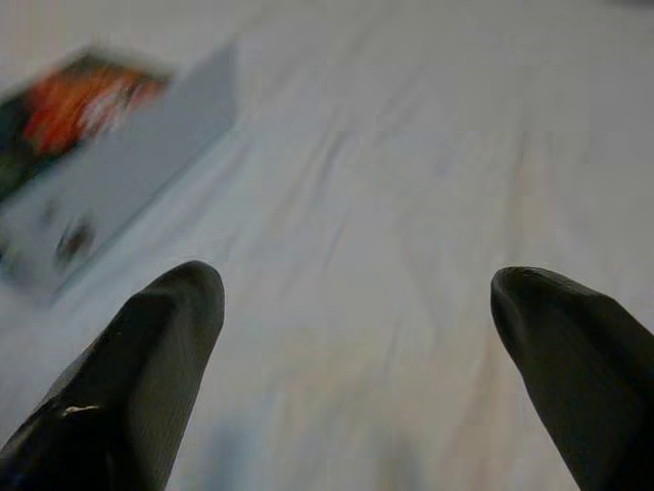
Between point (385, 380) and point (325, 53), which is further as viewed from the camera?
point (325, 53)

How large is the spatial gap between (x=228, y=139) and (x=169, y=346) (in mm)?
282

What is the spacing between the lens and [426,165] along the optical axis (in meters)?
0.349

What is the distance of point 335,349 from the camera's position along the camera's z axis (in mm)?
232

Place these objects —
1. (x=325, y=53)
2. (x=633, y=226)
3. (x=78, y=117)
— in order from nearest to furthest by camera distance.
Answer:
(x=78, y=117), (x=633, y=226), (x=325, y=53)

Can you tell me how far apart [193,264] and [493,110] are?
413 mm

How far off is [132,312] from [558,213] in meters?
0.349

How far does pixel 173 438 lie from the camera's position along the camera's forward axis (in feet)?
0.239

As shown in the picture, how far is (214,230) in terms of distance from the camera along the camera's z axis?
0.272m

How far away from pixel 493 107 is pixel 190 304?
0.431m

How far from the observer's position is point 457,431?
8.43 inches

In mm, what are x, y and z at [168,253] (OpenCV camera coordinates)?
(-98, 7, 255)

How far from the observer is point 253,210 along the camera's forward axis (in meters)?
0.287

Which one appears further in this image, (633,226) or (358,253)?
(633,226)

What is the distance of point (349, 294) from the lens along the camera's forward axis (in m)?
0.256

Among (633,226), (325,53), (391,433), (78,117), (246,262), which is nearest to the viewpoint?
(391,433)

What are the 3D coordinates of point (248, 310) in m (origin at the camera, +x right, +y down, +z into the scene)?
(-0.045, 0.039, 0.239)

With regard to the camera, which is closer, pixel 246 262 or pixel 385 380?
pixel 385 380

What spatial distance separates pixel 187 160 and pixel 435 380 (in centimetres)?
22.1

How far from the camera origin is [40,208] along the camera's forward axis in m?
0.192

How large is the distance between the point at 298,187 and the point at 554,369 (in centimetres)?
24.6

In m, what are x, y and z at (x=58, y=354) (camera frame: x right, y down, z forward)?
(-0.141, 0.059, 0.217)

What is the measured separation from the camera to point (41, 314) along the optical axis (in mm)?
225
